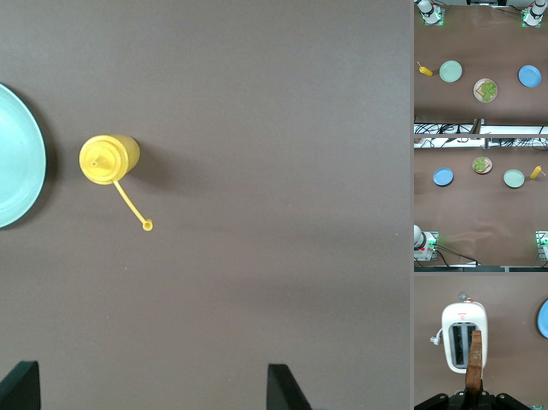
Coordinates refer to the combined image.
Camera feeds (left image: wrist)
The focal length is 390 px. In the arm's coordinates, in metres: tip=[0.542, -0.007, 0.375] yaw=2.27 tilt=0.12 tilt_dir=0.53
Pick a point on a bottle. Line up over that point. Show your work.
Bottle: at (110, 157)
Spot straight below the gripper: (177, 210)
Offset right in the picture ≈ -0.059 m
Offset up in the picture ≈ 0.079 m
Picture right, in the arm's axes = (cos(yaw), sin(yaw)) = (cos(2.27), sin(2.27)) = (-0.644, 0.765)
Picture up, in the arm's axes = (-sin(yaw), cos(yaw)) = (-0.765, -0.644)
Move = offset right × picture right + offset up × picture up = -0.059 × (-0.644, 0.765) + 0.079 × (-0.765, -0.644) = (-0.022, -0.096) m
New position = tip + move = (0.542, -0.007) + (-0.022, -0.096) = (0.520, -0.103) m
Length of the move = √((-0.022)² + (-0.096)²) = 0.098 m
Lined up before moving (within 0.02 m)? 0.098 ≥ 0.02, so no
